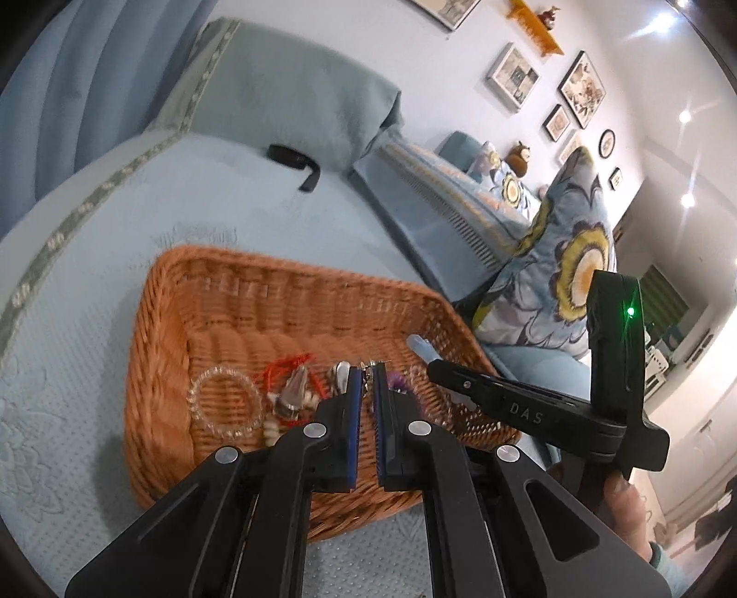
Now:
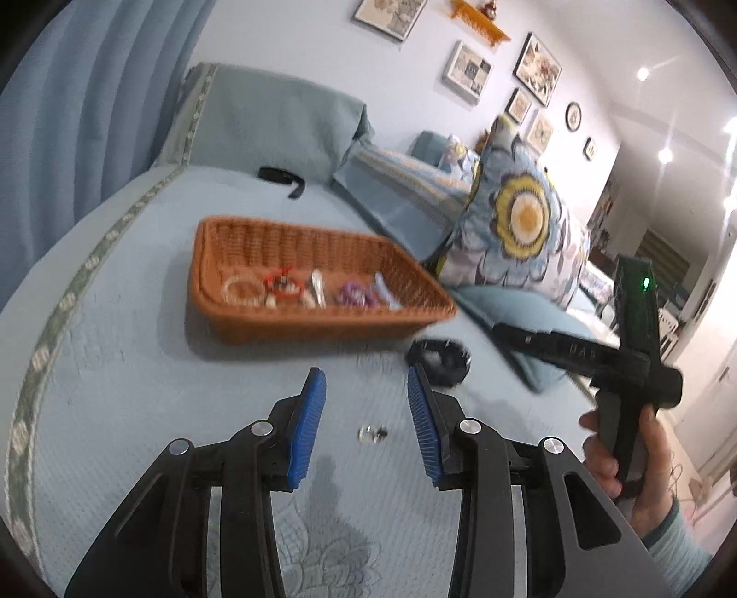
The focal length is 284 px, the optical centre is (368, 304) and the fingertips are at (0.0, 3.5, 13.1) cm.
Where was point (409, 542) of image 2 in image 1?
out of view
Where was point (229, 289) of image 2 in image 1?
[202, 396]
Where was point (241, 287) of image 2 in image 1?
[224, 391]
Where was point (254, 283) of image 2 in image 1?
[245, 386]
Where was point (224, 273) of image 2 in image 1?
[195, 350]
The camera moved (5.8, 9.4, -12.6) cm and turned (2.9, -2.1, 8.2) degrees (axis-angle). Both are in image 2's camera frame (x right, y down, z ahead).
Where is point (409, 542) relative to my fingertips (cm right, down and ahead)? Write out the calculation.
Match in image 1: out of view, so can't triangulate
Estimated depth: about 14.7 cm
Right of the camera: about 2.9 cm
Down from the camera: about 17.0 cm
Offset = (right, down, depth) - fingertips = (2.9, 17.0, 14.7) - (0.0, 3.5, 13.1) = (2.9, 13.5, 1.6) cm
Would the fingertips close on that exact spot? no
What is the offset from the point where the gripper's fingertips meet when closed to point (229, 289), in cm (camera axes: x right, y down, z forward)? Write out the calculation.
Match in image 1: (202, 396)
Lens distortion: too large to triangulate
Estimated depth: about 27.7 cm
Right of the camera: about -14.8 cm
Down from the camera: about -1.6 cm
Offset = (right, down, depth) - fingertips = (-14.8, -1.6, 27.7) - (0.0, 3.5, 13.1) = (-14.8, -5.1, 14.6) cm
Would the fingertips close on that exact spot? no
